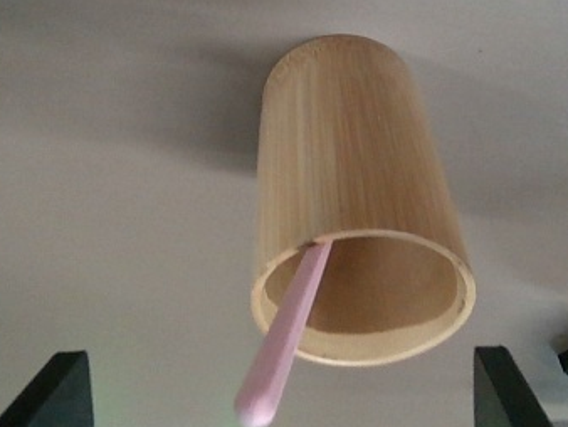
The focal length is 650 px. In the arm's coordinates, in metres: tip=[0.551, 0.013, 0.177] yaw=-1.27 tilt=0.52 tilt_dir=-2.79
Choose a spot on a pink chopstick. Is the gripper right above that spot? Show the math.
Pink chopstick: at (259, 399)
Going straight down, the gripper lands at: (285, 325)
Error right in the picture ≈ -0.004 m
Error up in the picture ≈ 0.020 m (measured in the arm's xy plane; from this camera angle, the point appears below the landing spot)
Picture right, in the arm's axes = (cos(yaw), sin(yaw)) = (cos(-1.27), sin(-1.27)) = (0.296, -0.955)
Picture up, in the arm's axes = (-sin(yaw), cos(yaw)) = (0.955, 0.296)
Move = error right × picture right + error up × picture up = -0.004 × (0.296, -0.955) + 0.020 × (0.955, 0.296) = (0.018, 0.010) m
Goal = tip + move = (0.551, 0.013) + (0.018, 0.010) = (0.569, 0.023) m
Distance to move = √(0.018² + 0.010²) = 0.021 m
Lined up (within 0.02 m)? 0.021 ≥ 0.02, so no
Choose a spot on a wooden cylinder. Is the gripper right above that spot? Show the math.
Wooden cylinder: at (348, 167)
Going straight down, the gripper lands at: (285, 325)
Error right in the picture ≈ 0.022 m
Error up in the picture ≈ -0.011 m (measured in the arm's xy plane; from this camera angle, the point appears above the landing spot)
Picture right, in the arm's axes = (cos(yaw), sin(yaw)) = (cos(-1.27), sin(-1.27)) = (0.296, -0.955)
Picture up, in the arm's axes = (-sin(yaw), cos(yaw)) = (0.955, 0.296)
Move = error right × picture right + error up × picture up = 0.022 × (0.296, -0.955) + (-0.011) × (0.955, 0.296) = (-0.004, -0.024) m
Goal = tip + move = (0.551, 0.013) + (-0.004, -0.024) = (0.547, -0.011) m
Distance to move = √((-0.004)² + (-0.024)²) = 0.024 m
Lined up (within 0.02 m)? 0.024 ≥ 0.02, so no
